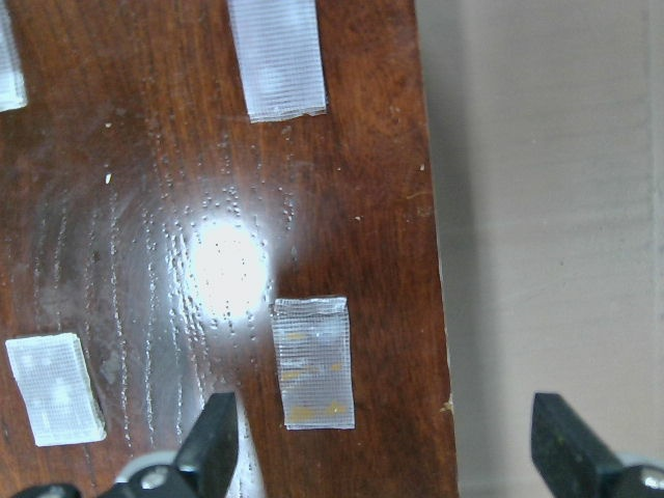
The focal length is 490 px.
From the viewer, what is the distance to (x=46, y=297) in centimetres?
20.4

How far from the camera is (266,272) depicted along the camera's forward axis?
199 mm

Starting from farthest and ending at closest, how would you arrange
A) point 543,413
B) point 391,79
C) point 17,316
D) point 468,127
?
1. point 468,127
2. point 17,316
3. point 391,79
4. point 543,413

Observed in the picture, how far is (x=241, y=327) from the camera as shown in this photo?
8.02 inches

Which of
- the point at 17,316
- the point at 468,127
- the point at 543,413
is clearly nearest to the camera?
the point at 543,413

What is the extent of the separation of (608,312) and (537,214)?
102 millimetres

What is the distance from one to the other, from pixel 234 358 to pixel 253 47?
12.5cm

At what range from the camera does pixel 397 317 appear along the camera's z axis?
19.9cm

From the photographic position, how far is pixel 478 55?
35.9 cm

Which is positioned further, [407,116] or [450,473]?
[450,473]

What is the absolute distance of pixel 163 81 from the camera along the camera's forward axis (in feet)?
0.613

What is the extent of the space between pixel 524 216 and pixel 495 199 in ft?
0.088

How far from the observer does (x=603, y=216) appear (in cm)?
38.1

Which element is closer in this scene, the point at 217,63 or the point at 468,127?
the point at 217,63

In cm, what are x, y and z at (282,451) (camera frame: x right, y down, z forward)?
(-2.5, 8.9, 21.2)

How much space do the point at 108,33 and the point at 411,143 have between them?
123 millimetres

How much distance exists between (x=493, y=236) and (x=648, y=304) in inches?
5.53

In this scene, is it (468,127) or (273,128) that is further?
(468,127)

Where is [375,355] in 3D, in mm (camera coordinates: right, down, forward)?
(14, 45, 202)

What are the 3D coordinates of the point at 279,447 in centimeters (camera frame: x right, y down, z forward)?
(-2.7, 8.7, 21.1)

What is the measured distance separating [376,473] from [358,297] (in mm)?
80

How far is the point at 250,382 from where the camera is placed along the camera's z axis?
0.679ft

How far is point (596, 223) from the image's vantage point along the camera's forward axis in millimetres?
382
